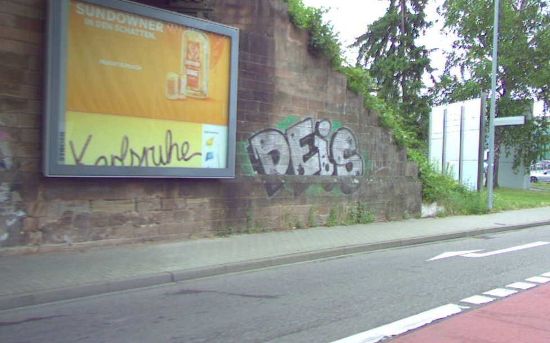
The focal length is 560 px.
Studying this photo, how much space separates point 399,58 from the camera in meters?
32.7

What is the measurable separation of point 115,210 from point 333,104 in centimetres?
650

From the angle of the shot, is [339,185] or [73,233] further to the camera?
[339,185]

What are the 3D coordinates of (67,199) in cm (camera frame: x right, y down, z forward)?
(-324, 43, 843)

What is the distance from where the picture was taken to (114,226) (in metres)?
9.10

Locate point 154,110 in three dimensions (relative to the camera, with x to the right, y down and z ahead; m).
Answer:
(-2.07, -1.01, 9.43)

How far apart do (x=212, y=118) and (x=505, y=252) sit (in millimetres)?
5994

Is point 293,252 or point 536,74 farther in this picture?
point 536,74

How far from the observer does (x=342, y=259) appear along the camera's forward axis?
9669mm

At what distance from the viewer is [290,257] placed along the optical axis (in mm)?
9327

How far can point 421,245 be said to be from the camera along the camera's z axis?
11895 millimetres

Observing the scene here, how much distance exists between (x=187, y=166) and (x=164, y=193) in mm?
622

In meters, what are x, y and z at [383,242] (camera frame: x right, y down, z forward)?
(2.09, 1.35, 11.46)

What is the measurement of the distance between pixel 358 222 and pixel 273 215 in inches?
121

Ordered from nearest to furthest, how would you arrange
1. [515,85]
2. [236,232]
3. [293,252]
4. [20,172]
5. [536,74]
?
[20,172]
[293,252]
[236,232]
[536,74]
[515,85]

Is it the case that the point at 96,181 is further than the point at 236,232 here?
No

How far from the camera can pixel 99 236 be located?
29.1ft

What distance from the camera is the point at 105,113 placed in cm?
867

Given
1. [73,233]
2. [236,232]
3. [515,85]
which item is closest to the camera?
[73,233]

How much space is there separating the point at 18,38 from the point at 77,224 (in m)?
2.88

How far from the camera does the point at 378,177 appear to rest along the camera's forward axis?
15.2m

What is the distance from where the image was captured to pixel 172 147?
974 centimetres

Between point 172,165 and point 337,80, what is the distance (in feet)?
18.4
